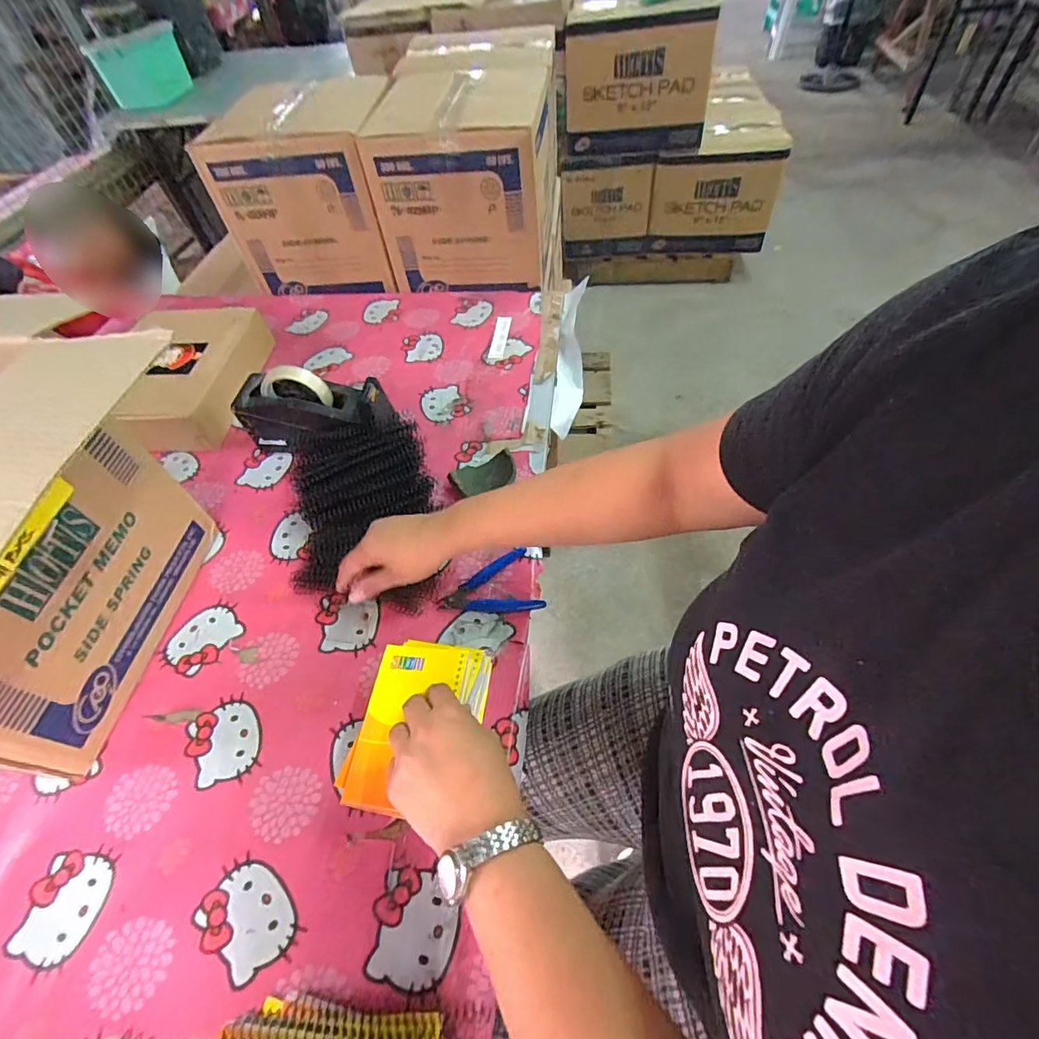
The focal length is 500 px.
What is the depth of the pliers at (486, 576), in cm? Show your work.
Edges: (441, 602), (546, 603)
Real size parallel to the image plane ≈ 12.4 cm
Apparent size = √((546 - 441)² + (603 - 602)²) = 105 px
Distance = focal length · real size / apparent size = 500 · 12.4 / 105 = 59.0 cm
